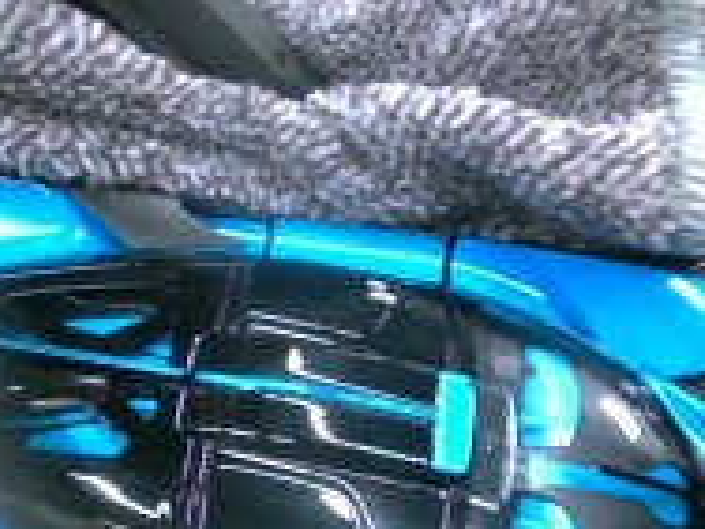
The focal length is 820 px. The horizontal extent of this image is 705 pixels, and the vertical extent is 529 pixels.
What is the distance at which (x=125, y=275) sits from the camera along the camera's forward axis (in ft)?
0.332

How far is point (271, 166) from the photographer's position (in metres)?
0.113

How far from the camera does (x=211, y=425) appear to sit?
88 mm

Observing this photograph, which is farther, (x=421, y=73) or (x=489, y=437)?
(x=421, y=73)

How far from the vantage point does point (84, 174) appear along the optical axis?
0.352ft

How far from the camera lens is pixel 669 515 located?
99 mm

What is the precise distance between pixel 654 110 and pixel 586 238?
0.70 inches

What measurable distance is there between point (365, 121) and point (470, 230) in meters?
0.021

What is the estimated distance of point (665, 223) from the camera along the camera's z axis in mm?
107

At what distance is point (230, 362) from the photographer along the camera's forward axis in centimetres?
9.1

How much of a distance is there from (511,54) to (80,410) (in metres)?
0.073

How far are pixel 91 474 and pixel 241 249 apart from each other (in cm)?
3.5

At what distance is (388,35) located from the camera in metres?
0.116

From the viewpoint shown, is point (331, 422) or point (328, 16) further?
point (328, 16)

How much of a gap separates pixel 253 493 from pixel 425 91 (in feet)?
0.190

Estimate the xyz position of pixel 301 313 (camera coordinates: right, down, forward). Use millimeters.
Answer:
(-6, 6, 96)

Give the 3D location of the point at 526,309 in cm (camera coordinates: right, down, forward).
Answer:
(2.2, 0.6, 11.1)

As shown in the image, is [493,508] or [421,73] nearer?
[493,508]

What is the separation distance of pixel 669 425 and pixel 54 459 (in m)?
0.074

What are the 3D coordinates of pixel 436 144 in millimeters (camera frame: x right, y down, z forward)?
(10, -15, 109)

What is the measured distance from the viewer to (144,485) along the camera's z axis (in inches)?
3.39
